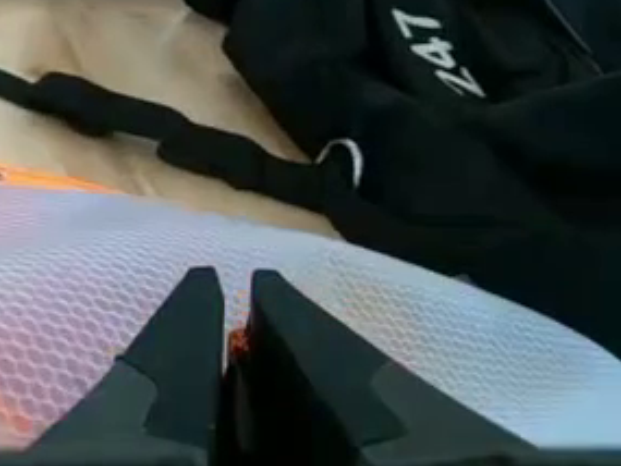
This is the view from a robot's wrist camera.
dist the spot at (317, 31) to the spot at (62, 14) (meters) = 0.21
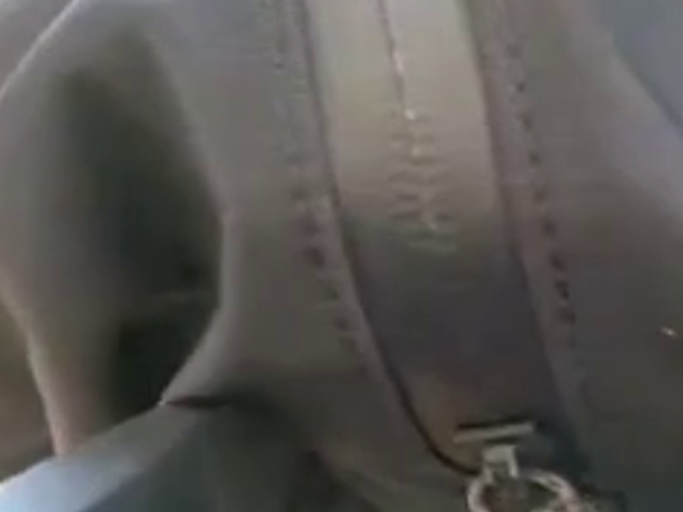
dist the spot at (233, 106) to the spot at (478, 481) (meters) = 0.04
